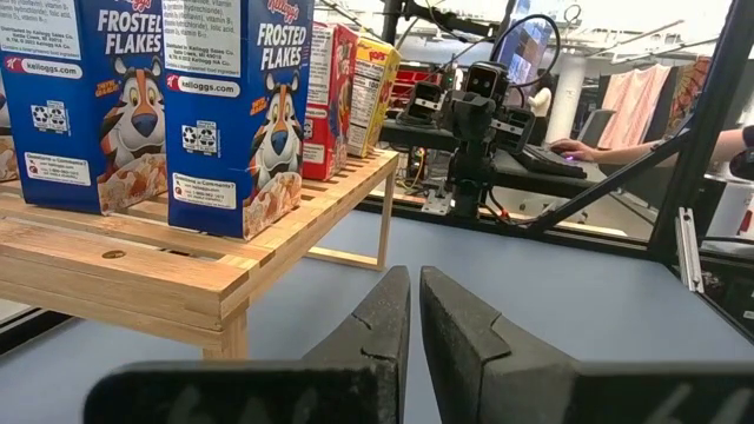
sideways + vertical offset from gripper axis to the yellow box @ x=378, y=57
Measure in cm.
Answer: left: 1.3; up: 7.5
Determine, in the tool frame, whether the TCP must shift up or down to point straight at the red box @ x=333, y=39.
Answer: up
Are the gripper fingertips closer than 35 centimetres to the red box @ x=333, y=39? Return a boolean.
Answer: True
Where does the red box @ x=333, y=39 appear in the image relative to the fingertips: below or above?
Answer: Above
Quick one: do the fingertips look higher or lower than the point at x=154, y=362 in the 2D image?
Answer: Higher
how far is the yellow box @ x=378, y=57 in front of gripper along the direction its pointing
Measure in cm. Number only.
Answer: 32.6
